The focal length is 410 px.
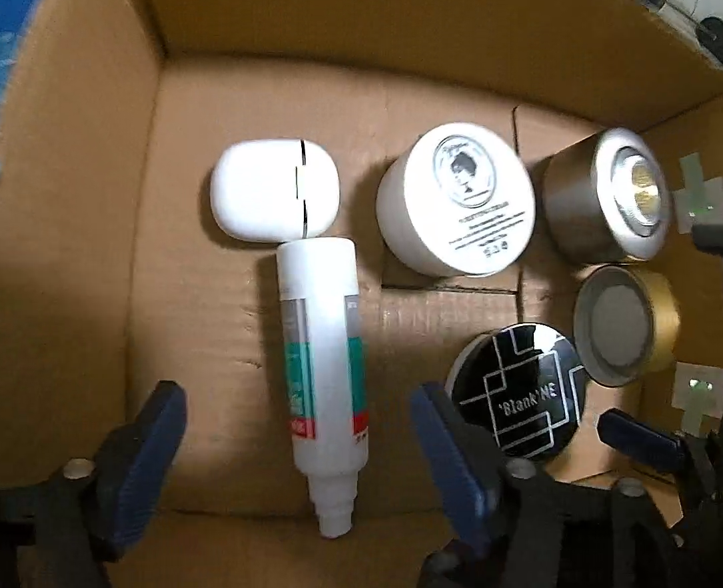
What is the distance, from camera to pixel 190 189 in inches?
6.81

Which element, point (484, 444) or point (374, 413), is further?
point (374, 413)

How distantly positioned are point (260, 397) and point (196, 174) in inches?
4.25

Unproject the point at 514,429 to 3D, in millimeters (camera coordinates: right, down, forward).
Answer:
(73, 63, 175)

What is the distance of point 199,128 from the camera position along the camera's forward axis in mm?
174

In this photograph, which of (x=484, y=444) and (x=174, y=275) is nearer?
(x=484, y=444)

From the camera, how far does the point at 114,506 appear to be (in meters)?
0.060

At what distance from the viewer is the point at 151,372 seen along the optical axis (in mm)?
167

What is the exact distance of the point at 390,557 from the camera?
15.1cm

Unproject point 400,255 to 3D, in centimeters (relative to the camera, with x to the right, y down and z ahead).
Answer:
(1.8, -1.7, 18.0)

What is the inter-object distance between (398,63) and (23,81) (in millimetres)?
173

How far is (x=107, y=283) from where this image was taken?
0.463ft

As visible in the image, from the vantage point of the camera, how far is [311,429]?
155 millimetres

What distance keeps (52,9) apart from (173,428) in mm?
126

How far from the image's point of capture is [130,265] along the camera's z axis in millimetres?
164

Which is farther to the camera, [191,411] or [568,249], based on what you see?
[568,249]

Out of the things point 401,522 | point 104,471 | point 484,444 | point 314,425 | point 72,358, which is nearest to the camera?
point 104,471

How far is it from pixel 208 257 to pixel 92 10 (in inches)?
4.64

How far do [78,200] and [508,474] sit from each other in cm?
14.9

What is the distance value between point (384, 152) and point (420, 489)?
172 millimetres

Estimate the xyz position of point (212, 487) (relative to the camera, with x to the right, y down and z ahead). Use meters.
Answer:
(-0.068, 0.094, 0.171)

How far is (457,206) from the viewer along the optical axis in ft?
0.539

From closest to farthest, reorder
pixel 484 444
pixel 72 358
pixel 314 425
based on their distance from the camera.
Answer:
pixel 484 444, pixel 72 358, pixel 314 425
